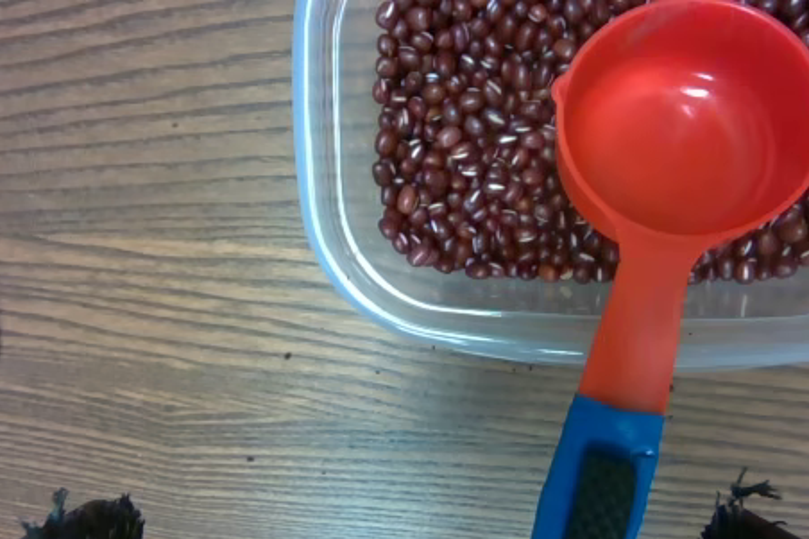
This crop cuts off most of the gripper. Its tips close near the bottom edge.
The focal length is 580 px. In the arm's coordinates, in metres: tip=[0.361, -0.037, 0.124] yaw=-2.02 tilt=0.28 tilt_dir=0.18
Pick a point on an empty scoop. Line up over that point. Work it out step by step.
Empty scoop: at (672, 163)
Going straight down, the gripper lands at: (483, 341)
Error right in the picture ≈ 0.053 m
Error up in the picture ≈ 0.063 m
Picture right, in the arm's axes = (cos(yaw), sin(yaw)) = (cos(-2.02), sin(-2.02)) = (-0.434, -0.901)
Picture up, in the arm's axes = (-sin(yaw), cos(yaw)) = (0.901, -0.434)
Move = error right · picture right + error up · picture up = 0.053 · (-0.434, -0.901) + 0.063 · (0.901, -0.434) = (0.034, -0.075) m
Goal = tip + move = (0.361, -0.037) + (0.034, -0.075) = (0.395, -0.112) m
Distance to move = √(0.034² + (-0.075)²) = 0.082 m
Lined up to begin with (within 0.02 m)? 0.082 ≥ 0.02, so no
